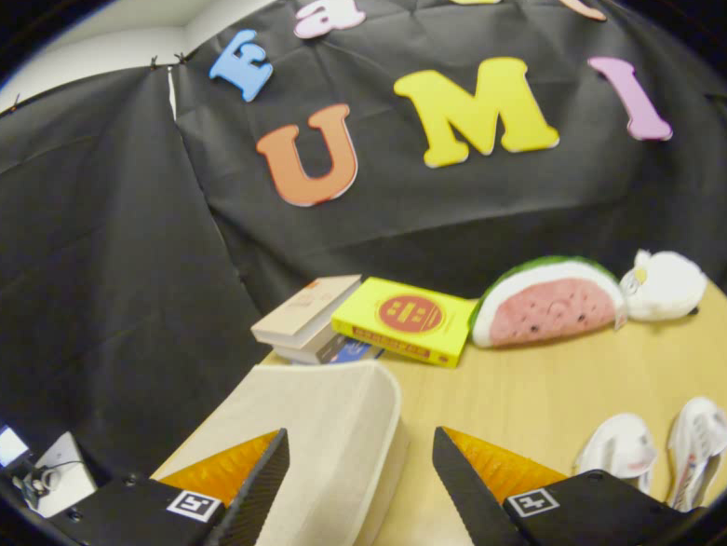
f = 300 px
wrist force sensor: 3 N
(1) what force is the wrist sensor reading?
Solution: the wrist force sensor reads 3 N.
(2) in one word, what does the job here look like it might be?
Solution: tidying
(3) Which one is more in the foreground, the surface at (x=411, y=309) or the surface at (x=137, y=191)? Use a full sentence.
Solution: Of the surface at (x=411, y=309) and the surface at (x=137, y=191), the one in front from the camera's view is the surface at (x=411, y=309).
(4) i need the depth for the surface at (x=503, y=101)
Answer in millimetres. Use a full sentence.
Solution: The range from the camera to the surface at (x=503, y=101) is 561 millimeters.
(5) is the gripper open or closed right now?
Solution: it's open, with a clear gap between the two fingers.
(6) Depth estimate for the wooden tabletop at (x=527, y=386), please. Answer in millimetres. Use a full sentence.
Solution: Relative to the camera, the wooden tabletop at (x=527, y=386) sits at a depth of 386 millimeters.
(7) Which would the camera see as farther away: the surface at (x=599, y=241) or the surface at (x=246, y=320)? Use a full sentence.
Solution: Of the two, the surface at (x=599, y=241) and the surface at (x=246, y=320), the farther is the surface at (x=246, y=320).
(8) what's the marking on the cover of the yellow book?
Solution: it has a red round shape printed on it.
